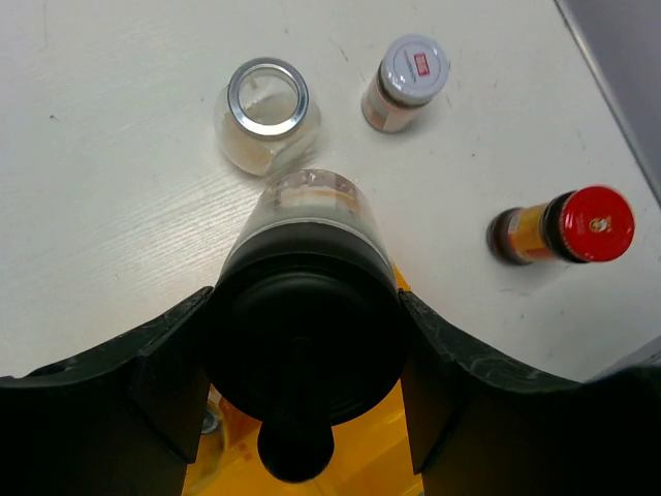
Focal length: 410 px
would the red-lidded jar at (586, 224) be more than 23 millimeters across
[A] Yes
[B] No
[A]
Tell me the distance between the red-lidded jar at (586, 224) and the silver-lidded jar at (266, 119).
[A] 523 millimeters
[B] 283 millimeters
[B]
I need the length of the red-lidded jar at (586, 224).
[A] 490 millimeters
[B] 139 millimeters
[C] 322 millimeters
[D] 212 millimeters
[B]
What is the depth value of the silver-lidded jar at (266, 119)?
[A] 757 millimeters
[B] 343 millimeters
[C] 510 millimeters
[B]
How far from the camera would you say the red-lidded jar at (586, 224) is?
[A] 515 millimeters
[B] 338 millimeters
[B]
